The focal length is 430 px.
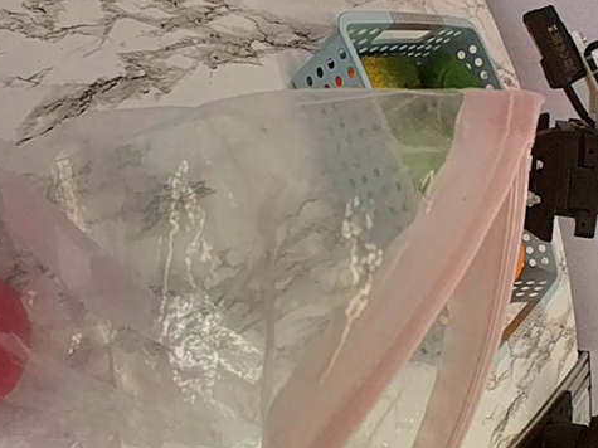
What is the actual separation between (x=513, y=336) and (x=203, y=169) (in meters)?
0.289

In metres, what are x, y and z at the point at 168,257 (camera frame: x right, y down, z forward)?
(-0.085, 0.021, 0.268)

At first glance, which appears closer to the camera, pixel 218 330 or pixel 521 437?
pixel 218 330

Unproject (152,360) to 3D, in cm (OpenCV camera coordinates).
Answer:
(-9.3, 8.7, 25.0)

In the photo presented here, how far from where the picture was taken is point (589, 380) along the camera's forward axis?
0.620 meters

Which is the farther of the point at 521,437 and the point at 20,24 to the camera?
the point at 521,437

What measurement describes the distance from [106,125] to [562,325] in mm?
666

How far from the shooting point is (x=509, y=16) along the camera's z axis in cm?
61.2

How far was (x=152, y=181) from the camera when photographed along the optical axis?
0.271 meters

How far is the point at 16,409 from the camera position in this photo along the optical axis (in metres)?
0.196

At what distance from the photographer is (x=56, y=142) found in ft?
0.791

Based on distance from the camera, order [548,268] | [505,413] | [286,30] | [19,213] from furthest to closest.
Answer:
[505,413], [548,268], [286,30], [19,213]

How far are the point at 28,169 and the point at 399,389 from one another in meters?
0.346

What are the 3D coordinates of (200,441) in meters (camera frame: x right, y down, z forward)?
(-0.066, 0.147, 0.257)

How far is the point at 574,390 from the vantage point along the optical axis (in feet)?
1.899

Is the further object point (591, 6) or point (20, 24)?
point (591, 6)

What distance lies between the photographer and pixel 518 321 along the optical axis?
0.347 metres

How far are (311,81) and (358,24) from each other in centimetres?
6.2

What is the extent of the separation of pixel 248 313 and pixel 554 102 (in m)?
0.603

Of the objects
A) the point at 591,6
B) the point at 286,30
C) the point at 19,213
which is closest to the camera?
the point at 19,213

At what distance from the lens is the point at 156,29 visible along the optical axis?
0.958ft

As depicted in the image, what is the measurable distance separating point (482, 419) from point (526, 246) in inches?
8.04

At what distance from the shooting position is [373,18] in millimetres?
297
